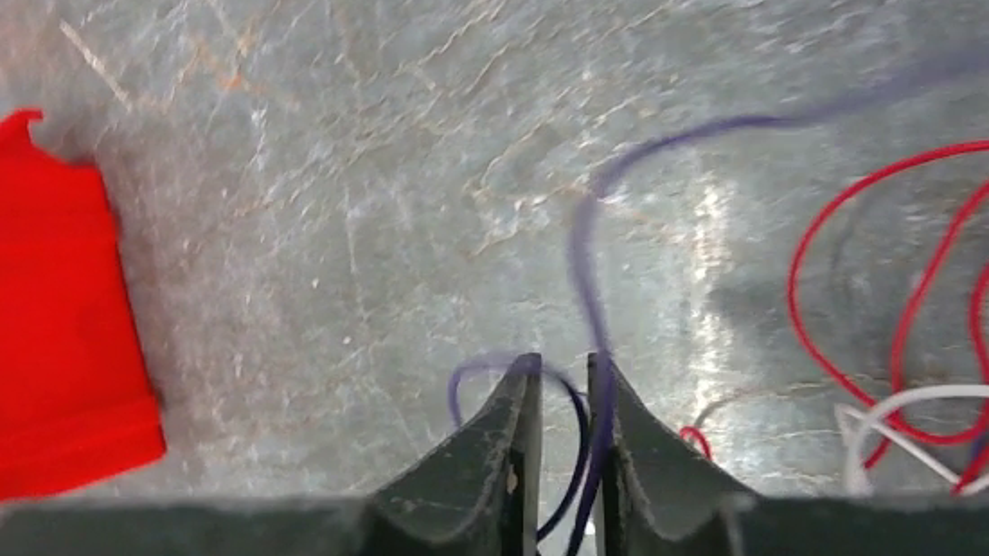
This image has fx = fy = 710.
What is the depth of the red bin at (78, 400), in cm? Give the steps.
Actual size: about 14.7 cm
Edges: (82, 166), (82, 484)
Size in the image = 484 - 166 = 318 px
Distance from the camera = focal length * actual size / size in the image = 710 * 14.7 / 318 = 32.8 cm
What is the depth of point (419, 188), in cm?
23.3
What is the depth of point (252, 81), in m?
0.269
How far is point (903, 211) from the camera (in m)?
0.159
